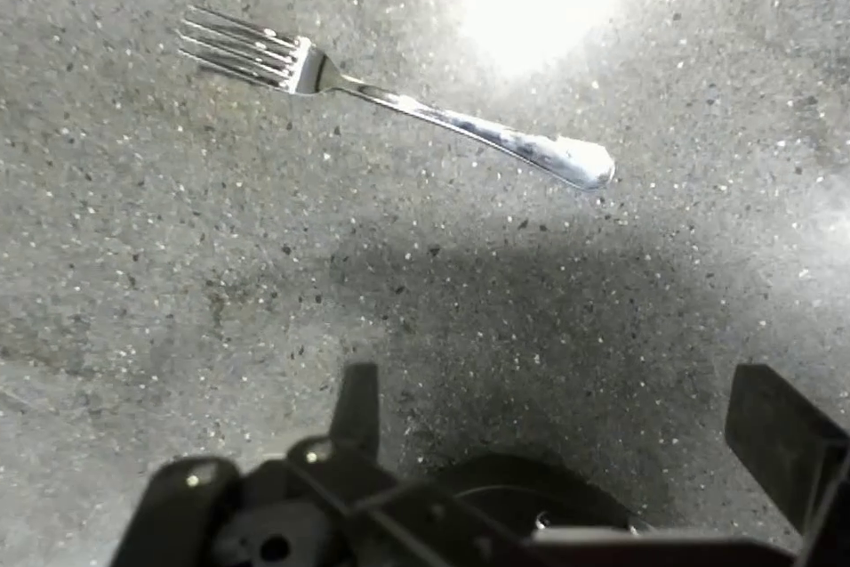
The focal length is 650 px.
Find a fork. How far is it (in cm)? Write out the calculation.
Location: (459, 122)
Edge pixels: (180, 29), (615, 168)
Span in the image = √((615 - 180)² + (168 - 29)²) = 457 px
Physical span ≈ 20.7 cm
Distance = focal length × physical span / span in the image = 650 × 20.7 / 457 = 29.4 cm
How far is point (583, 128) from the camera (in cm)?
29.2
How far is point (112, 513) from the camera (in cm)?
37.4
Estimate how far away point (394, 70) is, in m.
0.293
